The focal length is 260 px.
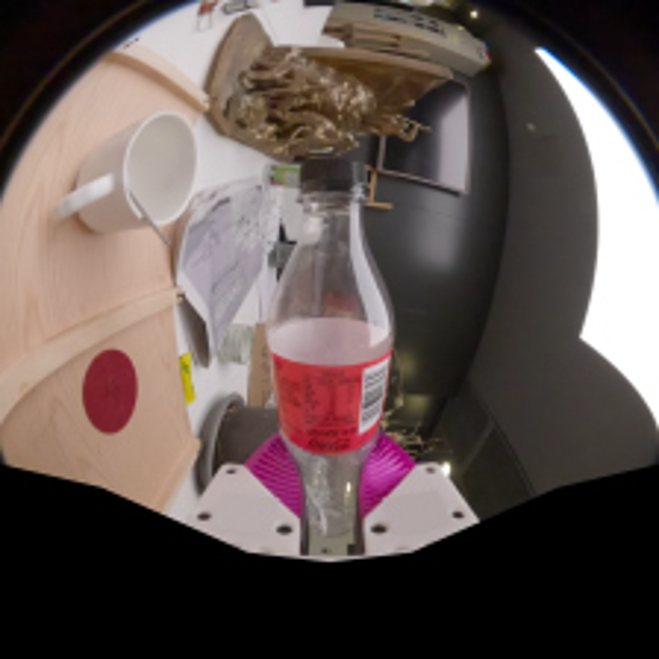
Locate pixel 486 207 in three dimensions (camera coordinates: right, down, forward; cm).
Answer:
(158.4, -122.7, 203.8)

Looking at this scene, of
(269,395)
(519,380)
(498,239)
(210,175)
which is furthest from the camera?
(498,239)

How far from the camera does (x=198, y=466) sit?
38.9cm

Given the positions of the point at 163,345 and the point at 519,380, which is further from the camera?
the point at 519,380

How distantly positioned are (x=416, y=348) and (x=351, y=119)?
2.50 m

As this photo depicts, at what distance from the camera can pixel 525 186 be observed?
166.1 centimetres

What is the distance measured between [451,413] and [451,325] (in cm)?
124.7

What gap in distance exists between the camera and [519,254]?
6.308 feet

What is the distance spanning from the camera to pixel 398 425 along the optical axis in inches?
125.52

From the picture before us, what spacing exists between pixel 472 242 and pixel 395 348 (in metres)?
1.38

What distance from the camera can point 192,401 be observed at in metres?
0.38

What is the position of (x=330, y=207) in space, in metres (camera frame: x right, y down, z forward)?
(0.000, -0.042, 0.083)

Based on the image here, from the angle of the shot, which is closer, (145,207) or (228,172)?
(145,207)

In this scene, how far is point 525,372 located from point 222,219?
94.77 inches

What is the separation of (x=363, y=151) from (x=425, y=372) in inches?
93.90

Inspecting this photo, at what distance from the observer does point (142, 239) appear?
0.21m

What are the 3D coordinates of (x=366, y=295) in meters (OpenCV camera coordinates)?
(0.012, -0.011, 0.086)

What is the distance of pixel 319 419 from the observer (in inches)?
3.63

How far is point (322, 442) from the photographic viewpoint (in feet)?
0.32

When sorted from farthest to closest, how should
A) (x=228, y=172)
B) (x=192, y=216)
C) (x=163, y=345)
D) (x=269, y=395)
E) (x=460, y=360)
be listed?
1. (x=460, y=360)
2. (x=269, y=395)
3. (x=228, y=172)
4. (x=163, y=345)
5. (x=192, y=216)

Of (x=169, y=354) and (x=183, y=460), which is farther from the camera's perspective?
(x=183, y=460)

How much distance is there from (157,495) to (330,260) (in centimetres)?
39.3

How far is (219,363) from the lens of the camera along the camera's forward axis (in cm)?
50.1
